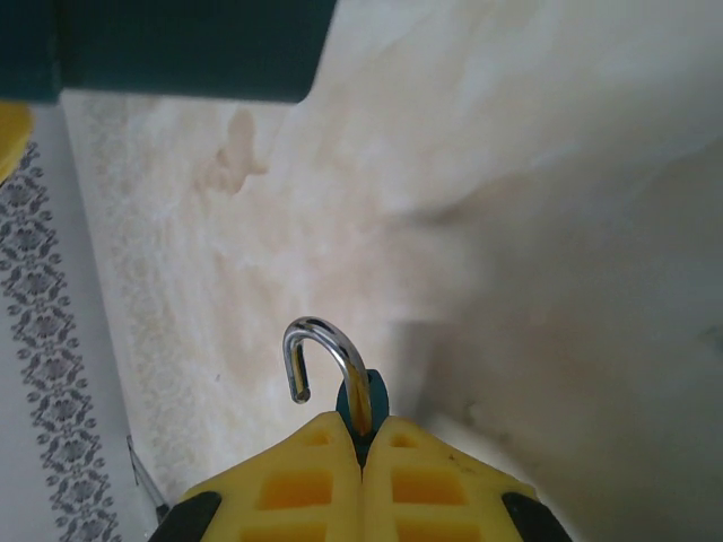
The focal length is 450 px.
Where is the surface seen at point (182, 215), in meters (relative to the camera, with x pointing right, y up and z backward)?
(-0.097, 0.033, -0.239)

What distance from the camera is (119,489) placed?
2.110 ft

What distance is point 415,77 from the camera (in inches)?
3.64

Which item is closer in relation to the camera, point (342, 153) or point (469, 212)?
point (469, 212)

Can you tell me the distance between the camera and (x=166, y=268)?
11.39 inches

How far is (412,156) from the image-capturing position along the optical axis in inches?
3.83

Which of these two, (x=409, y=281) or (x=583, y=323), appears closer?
(x=583, y=323)

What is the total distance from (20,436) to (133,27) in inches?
27.03

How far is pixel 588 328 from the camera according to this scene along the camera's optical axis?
7.3cm

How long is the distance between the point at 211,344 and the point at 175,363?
0.317 feet

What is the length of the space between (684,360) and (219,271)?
0.184m

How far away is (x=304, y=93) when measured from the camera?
12.3 cm

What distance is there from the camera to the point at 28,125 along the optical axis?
17.3 cm

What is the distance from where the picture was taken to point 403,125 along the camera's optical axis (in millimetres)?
98

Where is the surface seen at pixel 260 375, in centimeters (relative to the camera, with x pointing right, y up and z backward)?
(-4.4, -4.3, -19.1)

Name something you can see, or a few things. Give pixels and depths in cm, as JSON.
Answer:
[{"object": "padlock", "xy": [368, 398], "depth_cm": 9.0}, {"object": "silvery shackle", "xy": [328, 339], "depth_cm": 9.0}]

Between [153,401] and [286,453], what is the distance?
40.7 cm

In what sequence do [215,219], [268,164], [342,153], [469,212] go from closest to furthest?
[469,212] < [342,153] < [268,164] < [215,219]
